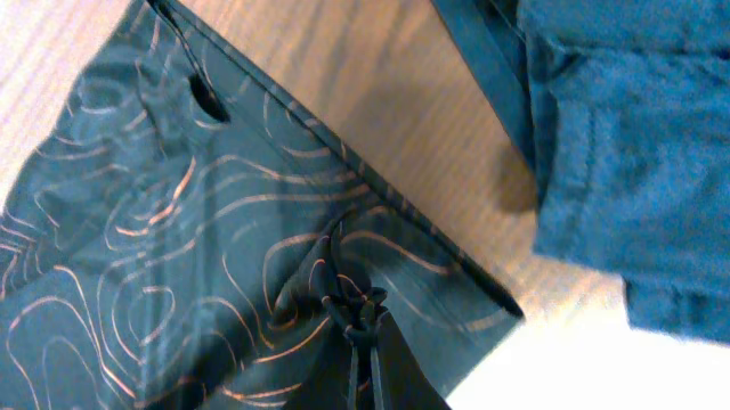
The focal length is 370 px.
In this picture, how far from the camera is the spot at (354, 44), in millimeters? 178mm
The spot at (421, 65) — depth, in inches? 6.5in
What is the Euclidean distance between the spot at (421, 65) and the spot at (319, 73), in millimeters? 51mm
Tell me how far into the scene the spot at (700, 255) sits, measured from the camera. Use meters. 0.099m
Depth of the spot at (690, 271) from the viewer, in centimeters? 10.0cm
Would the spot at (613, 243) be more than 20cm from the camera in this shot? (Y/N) N
